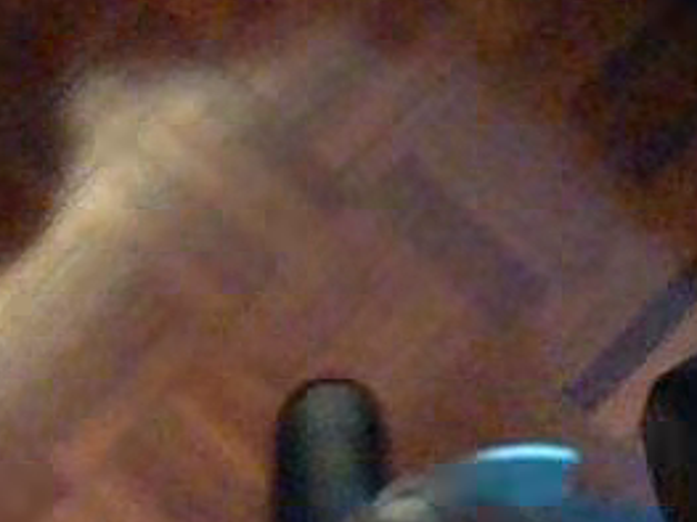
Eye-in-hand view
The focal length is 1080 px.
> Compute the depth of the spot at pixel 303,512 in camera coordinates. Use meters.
0.611 m from the camera.
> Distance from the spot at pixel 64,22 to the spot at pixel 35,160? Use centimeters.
I get 8.5 cm.
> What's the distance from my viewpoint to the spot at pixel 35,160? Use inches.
24.8 in or so.
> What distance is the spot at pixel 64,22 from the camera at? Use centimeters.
Around 63.6 cm.
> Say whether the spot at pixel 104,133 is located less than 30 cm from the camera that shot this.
no
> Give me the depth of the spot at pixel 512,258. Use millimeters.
Roughly 667 mm from the viewpoint.
